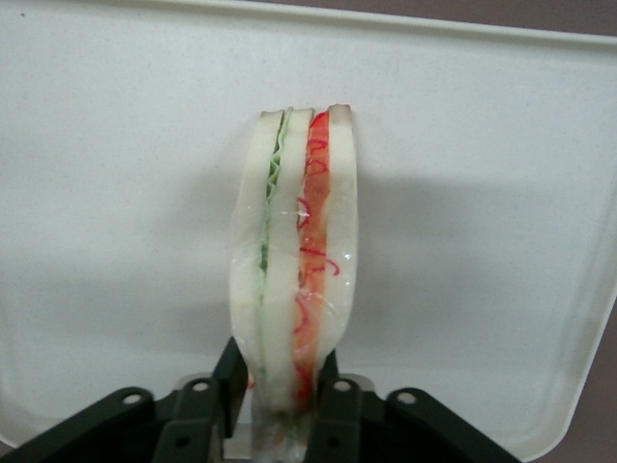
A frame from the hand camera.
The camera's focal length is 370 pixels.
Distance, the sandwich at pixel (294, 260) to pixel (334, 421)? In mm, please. 49
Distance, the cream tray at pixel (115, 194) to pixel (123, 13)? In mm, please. 87
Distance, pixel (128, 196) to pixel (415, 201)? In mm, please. 155
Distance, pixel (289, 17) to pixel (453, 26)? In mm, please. 78
